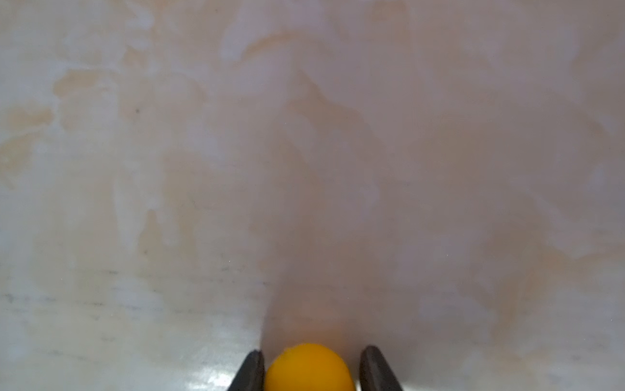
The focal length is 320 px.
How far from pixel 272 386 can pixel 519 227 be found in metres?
0.077

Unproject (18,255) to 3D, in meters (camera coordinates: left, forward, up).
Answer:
(0.091, 0.101, -0.017)

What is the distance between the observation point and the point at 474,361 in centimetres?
9.5

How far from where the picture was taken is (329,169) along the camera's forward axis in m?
0.091

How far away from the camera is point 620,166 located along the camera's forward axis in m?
0.085

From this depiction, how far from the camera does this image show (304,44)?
87 millimetres

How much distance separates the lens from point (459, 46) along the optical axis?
0.084 metres

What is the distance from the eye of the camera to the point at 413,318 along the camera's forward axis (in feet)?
0.311

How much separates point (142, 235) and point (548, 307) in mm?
119

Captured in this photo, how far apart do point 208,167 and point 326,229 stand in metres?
0.038

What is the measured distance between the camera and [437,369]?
9.6 cm

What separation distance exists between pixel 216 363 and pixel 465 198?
0.285 ft

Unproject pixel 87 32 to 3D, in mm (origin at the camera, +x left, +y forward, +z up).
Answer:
(64, 91, 43)

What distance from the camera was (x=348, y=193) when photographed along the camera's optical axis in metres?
0.092

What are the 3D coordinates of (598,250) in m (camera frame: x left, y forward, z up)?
(-0.078, 0.088, -0.014)

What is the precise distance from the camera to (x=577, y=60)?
0.272 feet

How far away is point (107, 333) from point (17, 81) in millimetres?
75
